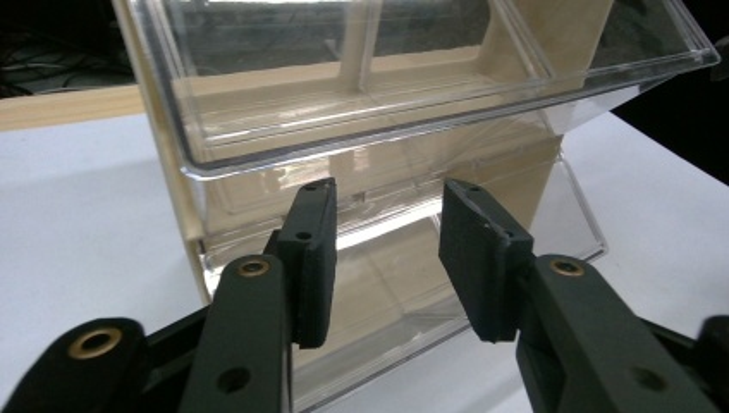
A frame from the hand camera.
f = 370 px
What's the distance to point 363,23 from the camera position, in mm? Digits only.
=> 237
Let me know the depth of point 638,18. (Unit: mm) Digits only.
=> 209
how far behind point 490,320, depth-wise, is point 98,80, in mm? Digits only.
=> 1367
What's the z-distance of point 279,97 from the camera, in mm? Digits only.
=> 243
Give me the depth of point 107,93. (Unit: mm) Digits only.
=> 468
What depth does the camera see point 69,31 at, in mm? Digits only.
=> 1556
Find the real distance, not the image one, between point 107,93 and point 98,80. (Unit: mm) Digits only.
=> 1263
